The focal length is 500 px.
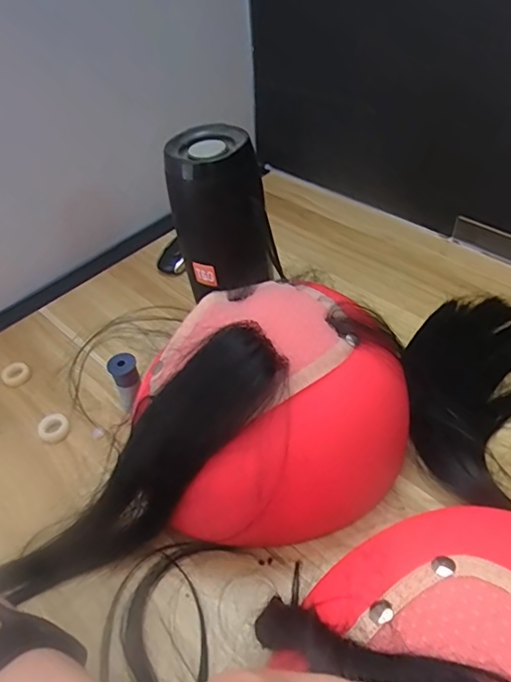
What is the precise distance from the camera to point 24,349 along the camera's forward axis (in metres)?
0.472

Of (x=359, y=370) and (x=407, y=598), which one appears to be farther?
(x=359, y=370)

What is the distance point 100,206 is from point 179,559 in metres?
0.327

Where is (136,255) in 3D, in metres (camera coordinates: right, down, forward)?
(-0.135, -0.097, 0.568)

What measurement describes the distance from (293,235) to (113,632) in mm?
380

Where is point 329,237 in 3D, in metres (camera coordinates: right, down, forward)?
(0.080, -0.112, 0.543)

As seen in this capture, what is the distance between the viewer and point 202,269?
0.386m

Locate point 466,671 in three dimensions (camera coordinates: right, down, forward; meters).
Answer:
(0.073, 0.115, 0.175)

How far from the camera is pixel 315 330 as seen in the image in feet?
0.972

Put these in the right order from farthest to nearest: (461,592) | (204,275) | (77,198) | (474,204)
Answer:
1. (474,204)
2. (77,198)
3. (204,275)
4. (461,592)

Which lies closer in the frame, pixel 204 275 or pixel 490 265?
pixel 204 275

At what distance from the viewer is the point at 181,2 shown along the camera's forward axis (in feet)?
1.348

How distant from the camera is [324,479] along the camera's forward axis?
0.290 m

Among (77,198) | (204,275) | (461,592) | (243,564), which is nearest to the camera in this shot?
(461,592)

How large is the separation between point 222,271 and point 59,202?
0.160 metres

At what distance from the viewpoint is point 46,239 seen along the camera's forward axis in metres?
0.455

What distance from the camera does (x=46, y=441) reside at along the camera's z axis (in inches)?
15.65

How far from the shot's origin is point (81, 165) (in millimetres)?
400

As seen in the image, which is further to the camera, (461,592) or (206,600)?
(206,600)

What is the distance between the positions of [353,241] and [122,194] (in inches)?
9.70

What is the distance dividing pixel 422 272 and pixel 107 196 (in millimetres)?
319

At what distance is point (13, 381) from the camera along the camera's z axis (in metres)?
0.446

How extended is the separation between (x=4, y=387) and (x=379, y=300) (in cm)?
35.0
